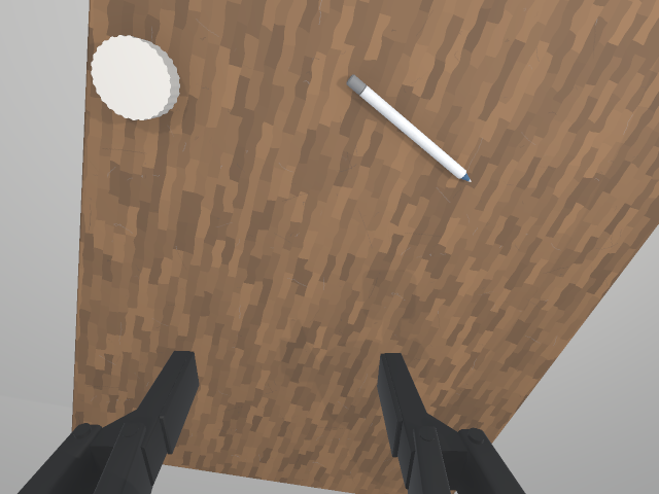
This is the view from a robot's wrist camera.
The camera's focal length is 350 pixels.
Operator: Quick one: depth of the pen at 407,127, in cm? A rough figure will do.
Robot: approx. 29 cm
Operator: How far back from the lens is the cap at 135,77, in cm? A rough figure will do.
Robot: approx. 24 cm
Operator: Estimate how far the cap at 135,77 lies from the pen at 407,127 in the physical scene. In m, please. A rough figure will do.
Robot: approx. 0.21 m
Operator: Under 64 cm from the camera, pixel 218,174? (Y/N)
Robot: Y
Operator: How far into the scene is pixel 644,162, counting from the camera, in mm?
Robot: approx. 330 mm
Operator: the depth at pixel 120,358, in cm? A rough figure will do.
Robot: approx. 37 cm
